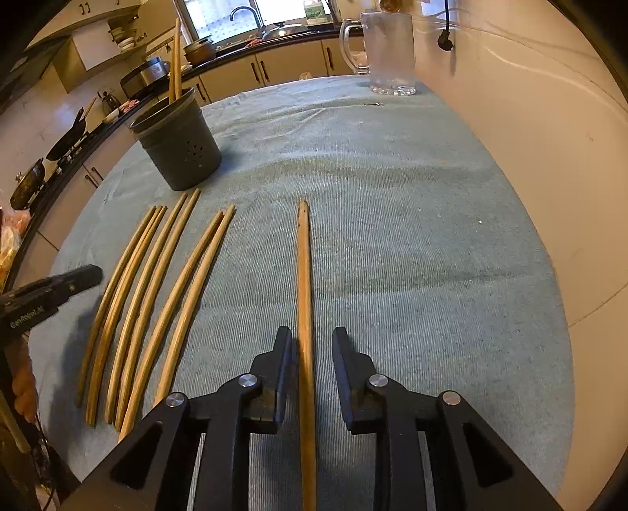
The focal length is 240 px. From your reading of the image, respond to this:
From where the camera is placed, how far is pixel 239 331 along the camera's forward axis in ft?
0.468

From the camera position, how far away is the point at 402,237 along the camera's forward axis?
0.509ft

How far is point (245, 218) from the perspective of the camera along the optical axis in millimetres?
192

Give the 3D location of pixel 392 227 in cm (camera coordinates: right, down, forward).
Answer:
(5.9, -3.1, 16.1)

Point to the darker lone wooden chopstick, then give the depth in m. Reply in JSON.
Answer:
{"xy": [303, 275], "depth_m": 0.150}

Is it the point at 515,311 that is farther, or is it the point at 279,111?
the point at 279,111

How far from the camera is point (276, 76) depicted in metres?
1.030

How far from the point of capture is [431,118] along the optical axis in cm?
23.7

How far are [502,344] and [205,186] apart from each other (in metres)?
0.297

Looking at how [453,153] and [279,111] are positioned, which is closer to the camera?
[453,153]

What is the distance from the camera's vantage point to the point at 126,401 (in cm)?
12.5

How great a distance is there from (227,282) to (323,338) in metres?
0.078

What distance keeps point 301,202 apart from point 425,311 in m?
0.123

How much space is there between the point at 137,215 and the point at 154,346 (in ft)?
0.624

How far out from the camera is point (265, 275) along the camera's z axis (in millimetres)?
160

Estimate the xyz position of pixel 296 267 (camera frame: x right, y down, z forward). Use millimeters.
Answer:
(-8, -3, 159)

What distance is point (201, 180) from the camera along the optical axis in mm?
240

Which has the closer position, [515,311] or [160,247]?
[515,311]
